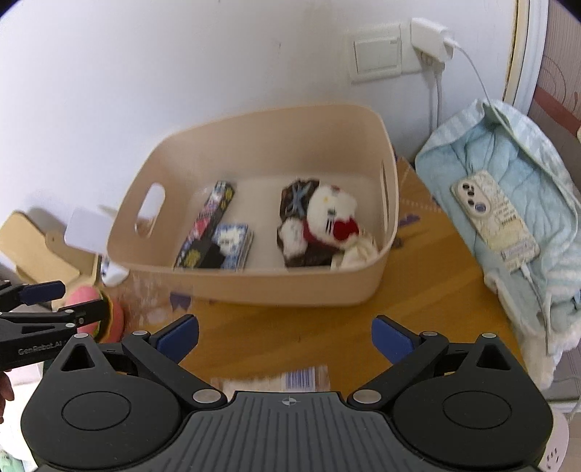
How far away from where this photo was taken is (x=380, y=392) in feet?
0.174

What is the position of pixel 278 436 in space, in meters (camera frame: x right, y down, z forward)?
(-0.003, 0.046, 0.039)

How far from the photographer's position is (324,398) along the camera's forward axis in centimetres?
5.3

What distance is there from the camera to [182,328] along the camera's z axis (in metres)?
0.101

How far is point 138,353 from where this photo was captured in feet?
0.211

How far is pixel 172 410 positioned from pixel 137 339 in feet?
0.152

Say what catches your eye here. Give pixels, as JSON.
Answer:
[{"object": "barcode", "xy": [301, 377]}, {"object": "long patterned box", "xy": [208, 225]}, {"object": "dark patterned pouch", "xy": [294, 198]}, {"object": "beige plastic bin", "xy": [290, 291]}, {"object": "light blue quilted cloth", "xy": [508, 203]}, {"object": "pink round plush", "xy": [86, 297]}]

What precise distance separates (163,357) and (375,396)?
74 millimetres

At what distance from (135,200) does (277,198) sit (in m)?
0.203

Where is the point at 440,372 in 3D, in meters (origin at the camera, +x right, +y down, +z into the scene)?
(0.063, 0.054, 0.068)

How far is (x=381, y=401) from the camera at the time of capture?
4.9 centimetres

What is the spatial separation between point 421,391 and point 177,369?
0.080 meters

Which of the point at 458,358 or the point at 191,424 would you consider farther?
the point at 458,358

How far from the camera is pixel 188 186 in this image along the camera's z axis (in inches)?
13.28

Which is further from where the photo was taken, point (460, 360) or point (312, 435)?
point (460, 360)

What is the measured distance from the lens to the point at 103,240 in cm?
29.1

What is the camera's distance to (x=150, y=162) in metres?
0.264

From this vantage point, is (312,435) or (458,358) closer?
(312,435)
